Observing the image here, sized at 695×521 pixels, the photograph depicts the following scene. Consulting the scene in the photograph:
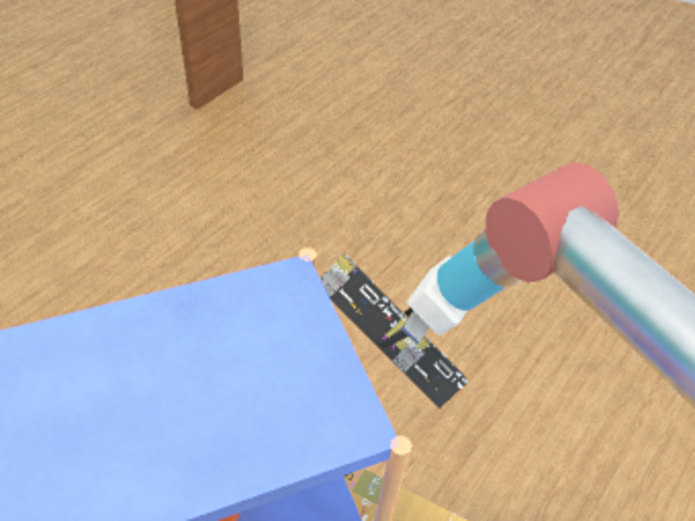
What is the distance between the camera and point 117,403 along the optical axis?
0.511 metres

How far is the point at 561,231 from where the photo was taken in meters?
0.582

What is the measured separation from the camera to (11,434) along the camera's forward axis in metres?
0.491

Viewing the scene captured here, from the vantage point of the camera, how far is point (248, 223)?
2.145 m

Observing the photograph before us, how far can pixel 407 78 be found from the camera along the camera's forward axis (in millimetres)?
2693

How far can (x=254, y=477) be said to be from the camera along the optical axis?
0.477 m

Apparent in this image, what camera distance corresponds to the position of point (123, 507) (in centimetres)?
45.9
